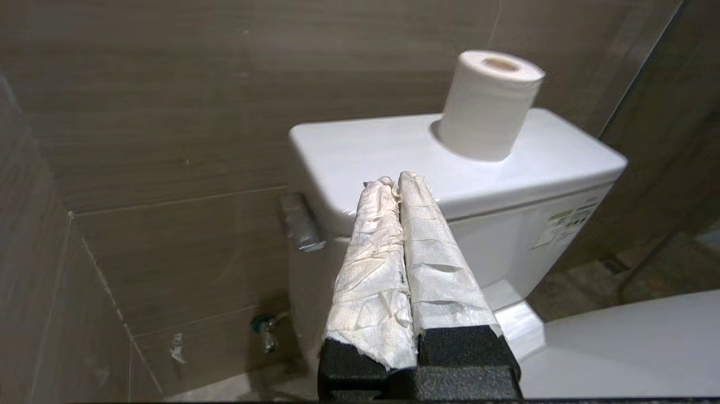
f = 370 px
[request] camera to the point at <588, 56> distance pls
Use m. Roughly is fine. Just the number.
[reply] 0.70
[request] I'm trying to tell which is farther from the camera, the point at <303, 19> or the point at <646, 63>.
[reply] point at <646, 63>
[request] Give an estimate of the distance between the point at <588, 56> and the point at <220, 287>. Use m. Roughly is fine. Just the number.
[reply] 0.83
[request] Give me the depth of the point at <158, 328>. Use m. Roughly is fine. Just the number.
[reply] 0.70
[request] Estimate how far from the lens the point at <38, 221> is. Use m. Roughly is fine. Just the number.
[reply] 0.40
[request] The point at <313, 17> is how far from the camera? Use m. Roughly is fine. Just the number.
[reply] 0.46
